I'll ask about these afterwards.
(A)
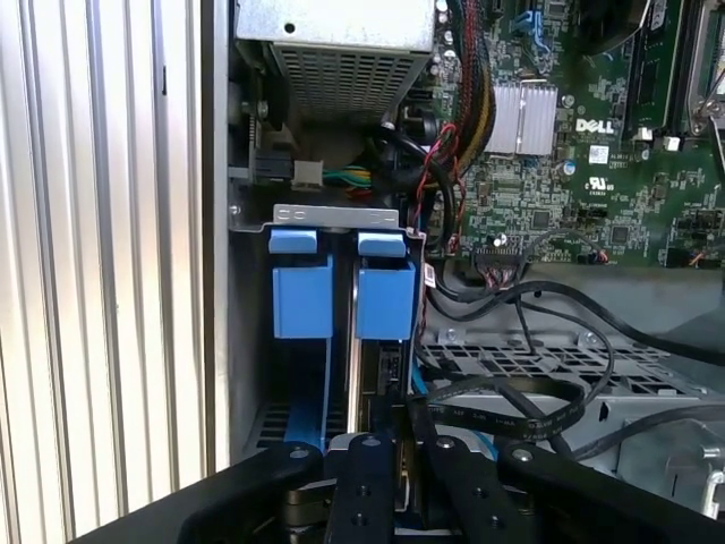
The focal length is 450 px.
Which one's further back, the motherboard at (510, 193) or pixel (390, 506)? motherboard at (510, 193)
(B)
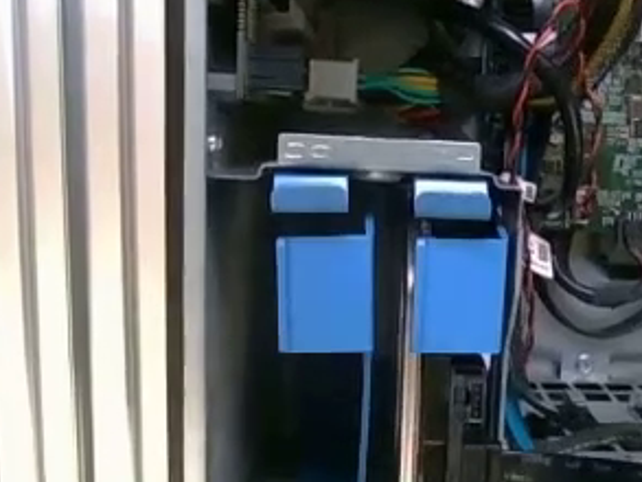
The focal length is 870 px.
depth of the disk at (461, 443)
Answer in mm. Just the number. 202
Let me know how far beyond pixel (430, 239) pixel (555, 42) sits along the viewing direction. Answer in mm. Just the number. 68
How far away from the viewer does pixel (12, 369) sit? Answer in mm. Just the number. 361
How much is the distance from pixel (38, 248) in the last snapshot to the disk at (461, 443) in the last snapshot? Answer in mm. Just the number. 215
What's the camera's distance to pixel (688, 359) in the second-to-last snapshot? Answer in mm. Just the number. 269
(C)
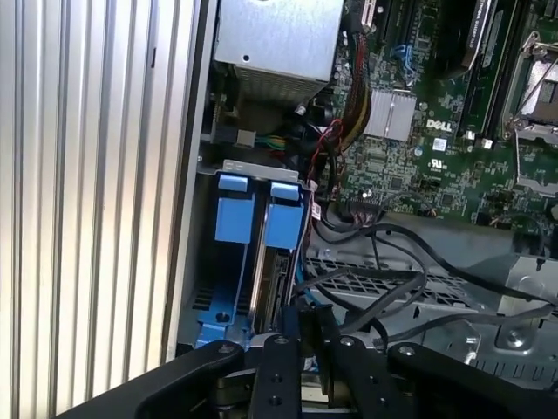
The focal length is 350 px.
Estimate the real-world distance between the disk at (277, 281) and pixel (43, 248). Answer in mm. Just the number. 275
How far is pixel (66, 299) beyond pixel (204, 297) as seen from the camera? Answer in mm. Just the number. 78
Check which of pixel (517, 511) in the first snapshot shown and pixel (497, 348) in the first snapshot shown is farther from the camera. pixel (497, 348) in the first snapshot shown
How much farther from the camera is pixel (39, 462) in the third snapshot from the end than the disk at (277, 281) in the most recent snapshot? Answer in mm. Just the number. 98
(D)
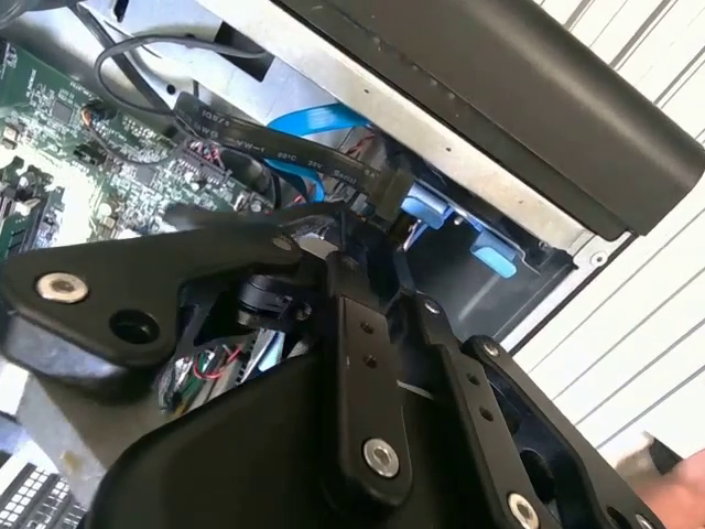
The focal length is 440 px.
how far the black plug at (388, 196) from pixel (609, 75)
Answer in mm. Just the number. 72
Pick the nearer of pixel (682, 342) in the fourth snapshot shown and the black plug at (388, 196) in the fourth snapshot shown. black plug at (388, 196) in the fourth snapshot shown
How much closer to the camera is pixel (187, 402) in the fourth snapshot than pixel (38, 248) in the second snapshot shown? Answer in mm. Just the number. 60
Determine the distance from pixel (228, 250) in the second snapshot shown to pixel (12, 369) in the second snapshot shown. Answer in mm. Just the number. 191
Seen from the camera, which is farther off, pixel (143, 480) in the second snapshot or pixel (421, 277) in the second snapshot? pixel (143, 480) in the second snapshot
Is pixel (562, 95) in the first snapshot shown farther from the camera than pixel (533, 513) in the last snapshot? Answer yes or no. yes
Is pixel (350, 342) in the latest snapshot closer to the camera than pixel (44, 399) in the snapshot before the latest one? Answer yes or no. yes
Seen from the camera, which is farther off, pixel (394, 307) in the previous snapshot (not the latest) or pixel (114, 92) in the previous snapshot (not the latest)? pixel (114, 92) in the previous snapshot (not the latest)
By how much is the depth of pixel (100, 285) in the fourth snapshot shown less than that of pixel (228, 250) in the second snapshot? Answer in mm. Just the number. 133
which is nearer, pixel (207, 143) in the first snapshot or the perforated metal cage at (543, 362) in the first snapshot pixel (207, 143) in the first snapshot
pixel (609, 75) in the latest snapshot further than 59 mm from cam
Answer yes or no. yes
